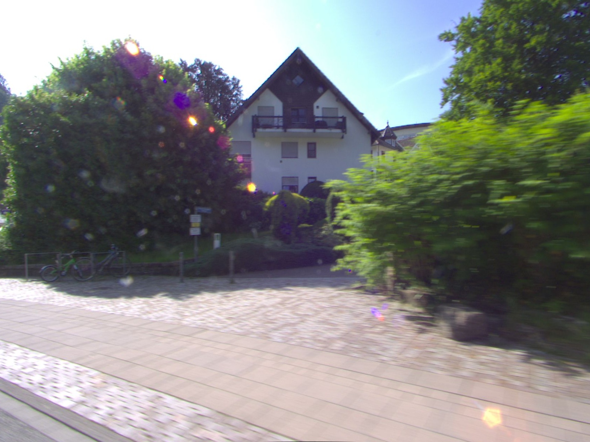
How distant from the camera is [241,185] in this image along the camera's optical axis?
26748 millimetres

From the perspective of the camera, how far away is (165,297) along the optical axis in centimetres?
821

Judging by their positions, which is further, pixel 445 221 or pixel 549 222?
pixel 445 221

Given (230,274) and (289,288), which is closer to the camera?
(289,288)

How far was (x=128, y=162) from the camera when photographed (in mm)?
15066

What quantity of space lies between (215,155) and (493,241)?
1419 centimetres

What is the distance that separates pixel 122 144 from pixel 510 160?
15428mm

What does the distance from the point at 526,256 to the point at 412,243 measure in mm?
1647

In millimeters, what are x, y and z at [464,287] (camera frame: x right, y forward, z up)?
(2935, 6164, -1106)

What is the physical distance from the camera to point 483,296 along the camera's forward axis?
5.79 metres

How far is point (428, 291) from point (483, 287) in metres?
0.92

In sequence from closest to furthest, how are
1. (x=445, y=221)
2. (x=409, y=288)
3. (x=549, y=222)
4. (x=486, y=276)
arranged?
(x=549, y=222)
(x=445, y=221)
(x=486, y=276)
(x=409, y=288)

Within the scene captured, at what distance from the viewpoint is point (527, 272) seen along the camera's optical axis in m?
6.18

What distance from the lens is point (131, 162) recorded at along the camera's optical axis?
1578cm

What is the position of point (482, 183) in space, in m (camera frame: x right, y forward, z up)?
(2.93, 5.57, 0.56)

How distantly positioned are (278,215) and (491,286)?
9.66 meters

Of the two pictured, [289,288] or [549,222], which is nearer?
[549,222]

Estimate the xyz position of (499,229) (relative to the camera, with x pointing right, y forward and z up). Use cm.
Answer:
(336, 582, -14)

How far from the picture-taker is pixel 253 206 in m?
24.7

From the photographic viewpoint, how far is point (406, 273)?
264 inches

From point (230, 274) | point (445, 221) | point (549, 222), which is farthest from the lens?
point (230, 274)

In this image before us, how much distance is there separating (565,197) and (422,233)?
1.89 meters

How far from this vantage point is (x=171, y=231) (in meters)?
18.9
